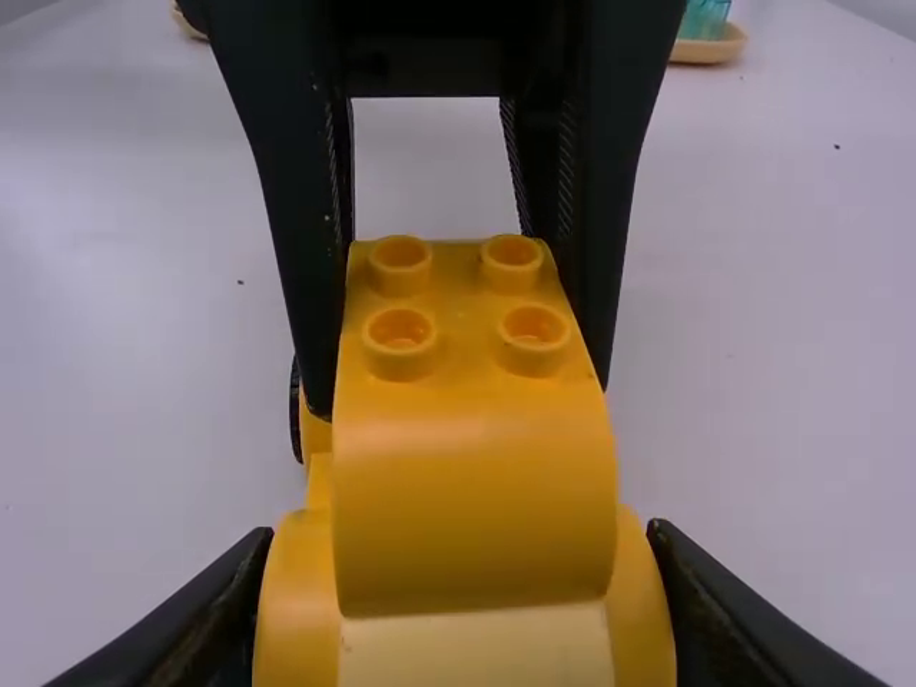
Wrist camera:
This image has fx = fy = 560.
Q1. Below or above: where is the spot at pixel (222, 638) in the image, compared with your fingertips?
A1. below

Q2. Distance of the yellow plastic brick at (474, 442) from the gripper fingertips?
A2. 3.8cm

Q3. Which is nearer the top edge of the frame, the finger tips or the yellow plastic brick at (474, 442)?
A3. the yellow plastic brick at (474, 442)

